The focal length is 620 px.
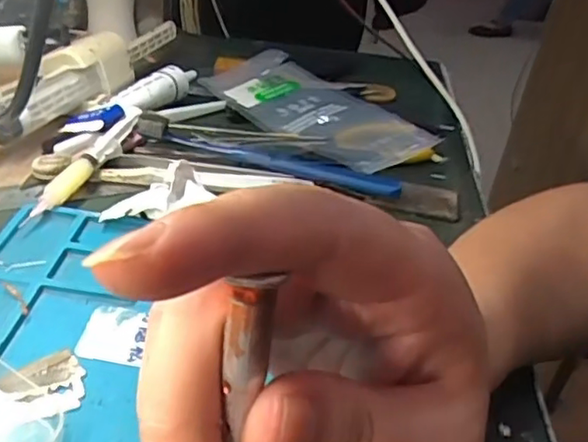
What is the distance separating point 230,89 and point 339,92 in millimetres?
95

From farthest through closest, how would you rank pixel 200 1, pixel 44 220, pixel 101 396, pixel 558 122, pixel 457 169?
1. pixel 558 122
2. pixel 200 1
3. pixel 457 169
4. pixel 44 220
5. pixel 101 396

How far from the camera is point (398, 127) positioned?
485mm

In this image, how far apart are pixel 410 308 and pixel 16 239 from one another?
0.262 m

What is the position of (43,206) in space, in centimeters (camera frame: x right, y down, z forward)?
(-14.7, -0.8, 35.5)

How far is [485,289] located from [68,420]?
0.565 ft

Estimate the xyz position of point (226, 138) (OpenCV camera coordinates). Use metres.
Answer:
(-0.049, -0.060, 0.445)

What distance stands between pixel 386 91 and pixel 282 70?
0.310 feet

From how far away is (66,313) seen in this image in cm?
29.9

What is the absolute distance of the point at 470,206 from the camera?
42.0cm

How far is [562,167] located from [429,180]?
73.8cm

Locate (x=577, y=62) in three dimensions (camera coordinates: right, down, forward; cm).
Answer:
(43.2, -24.3, 98.4)

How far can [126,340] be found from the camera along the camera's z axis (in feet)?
0.948

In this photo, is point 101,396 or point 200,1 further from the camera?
point 200,1

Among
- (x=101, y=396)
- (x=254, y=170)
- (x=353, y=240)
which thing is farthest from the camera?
(x=254, y=170)

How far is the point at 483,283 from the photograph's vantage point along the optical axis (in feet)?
0.796

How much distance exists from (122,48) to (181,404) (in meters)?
0.425

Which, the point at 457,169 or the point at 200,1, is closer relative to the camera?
the point at 457,169

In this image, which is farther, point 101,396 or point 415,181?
point 415,181

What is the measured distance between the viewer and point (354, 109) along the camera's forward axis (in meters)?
0.502

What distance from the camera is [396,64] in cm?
60.5

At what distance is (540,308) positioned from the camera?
0.265 meters

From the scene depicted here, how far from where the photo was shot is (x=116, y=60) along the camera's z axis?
0.480m
